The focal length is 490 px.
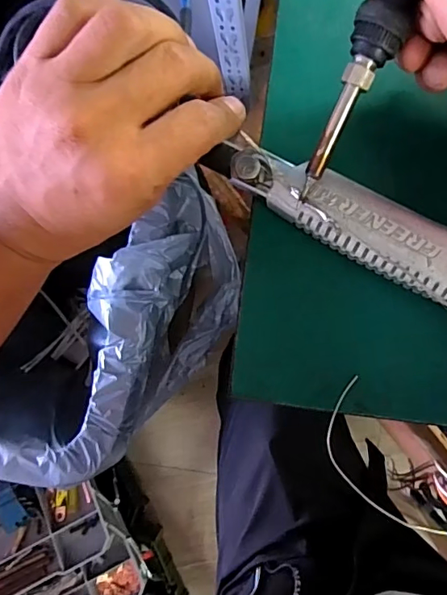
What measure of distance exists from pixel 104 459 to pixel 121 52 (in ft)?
1.498

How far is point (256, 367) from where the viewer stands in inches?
9.31

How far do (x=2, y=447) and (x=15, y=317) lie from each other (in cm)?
37.0

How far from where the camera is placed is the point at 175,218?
599 mm

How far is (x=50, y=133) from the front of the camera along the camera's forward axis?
0.625ft

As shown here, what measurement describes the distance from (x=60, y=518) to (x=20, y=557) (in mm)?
91

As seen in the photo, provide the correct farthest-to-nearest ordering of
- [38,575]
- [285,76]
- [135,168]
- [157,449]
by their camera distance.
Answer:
[157,449], [38,575], [285,76], [135,168]

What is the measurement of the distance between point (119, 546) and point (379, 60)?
3.056 feet

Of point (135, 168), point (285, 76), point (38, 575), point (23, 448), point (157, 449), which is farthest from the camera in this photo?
point (157, 449)

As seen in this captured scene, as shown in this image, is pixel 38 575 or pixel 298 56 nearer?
pixel 298 56

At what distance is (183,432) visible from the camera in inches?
41.97

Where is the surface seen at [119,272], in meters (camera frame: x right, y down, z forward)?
(-0.114, -0.027, 0.550)

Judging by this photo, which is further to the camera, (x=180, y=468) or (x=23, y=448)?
(x=180, y=468)

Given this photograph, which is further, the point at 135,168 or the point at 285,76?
the point at 285,76

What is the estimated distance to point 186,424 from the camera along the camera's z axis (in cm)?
107.0

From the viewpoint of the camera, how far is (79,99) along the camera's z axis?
0.615 ft

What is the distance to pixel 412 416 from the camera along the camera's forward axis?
0.739 feet

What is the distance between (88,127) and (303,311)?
129 mm

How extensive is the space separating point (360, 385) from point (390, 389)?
1.4 centimetres

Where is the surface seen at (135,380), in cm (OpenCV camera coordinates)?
(-9.7, 9.3, 55.2)

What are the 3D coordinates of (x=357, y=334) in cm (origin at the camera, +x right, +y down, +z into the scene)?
(6.7, 1.8, 24.0)

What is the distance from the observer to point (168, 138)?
7.55 inches

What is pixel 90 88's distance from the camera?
7.43 inches
